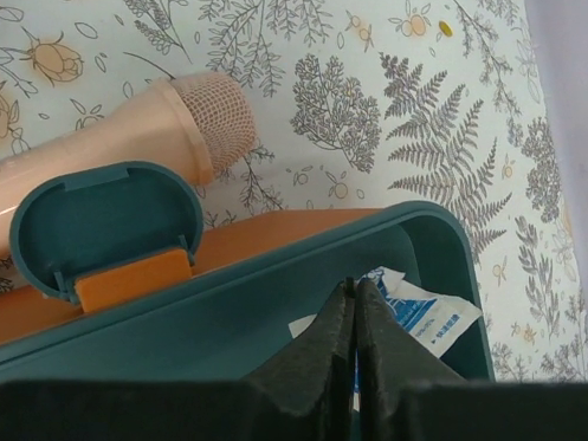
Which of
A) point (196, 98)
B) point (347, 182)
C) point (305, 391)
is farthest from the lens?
point (347, 182)

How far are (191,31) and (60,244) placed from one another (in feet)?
0.522

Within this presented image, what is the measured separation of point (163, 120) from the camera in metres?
0.216

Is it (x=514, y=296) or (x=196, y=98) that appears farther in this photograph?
(x=514, y=296)

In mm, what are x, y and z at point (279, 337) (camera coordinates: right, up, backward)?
(-4, -39, -173)

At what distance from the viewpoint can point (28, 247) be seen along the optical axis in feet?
0.460

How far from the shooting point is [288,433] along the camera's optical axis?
0.142 feet

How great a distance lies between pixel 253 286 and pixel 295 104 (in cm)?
15.5

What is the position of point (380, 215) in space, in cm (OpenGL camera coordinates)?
(2.8, 0.2, -16.2)

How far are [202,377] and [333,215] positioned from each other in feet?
0.245

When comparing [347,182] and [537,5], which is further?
[537,5]

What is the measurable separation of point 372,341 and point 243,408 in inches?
2.55

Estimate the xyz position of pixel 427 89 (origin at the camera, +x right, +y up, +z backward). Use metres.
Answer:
(0.088, 0.086, -0.329)

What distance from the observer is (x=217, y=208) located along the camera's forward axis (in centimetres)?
27.3

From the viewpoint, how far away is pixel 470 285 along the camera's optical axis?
6.96 inches

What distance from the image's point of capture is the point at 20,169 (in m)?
0.208

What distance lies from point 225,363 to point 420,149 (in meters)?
0.216

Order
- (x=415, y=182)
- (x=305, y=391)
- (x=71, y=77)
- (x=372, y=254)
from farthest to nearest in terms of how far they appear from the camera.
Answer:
1. (x=415, y=182)
2. (x=71, y=77)
3. (x=372, y=254)
4. (x=305, y=391)

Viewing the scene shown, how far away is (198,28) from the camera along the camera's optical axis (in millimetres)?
267

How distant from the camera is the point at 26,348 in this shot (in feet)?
0.400

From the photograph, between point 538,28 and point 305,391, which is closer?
point 305,391

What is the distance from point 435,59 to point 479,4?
60mm

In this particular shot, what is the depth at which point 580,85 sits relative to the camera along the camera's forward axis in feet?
1.170
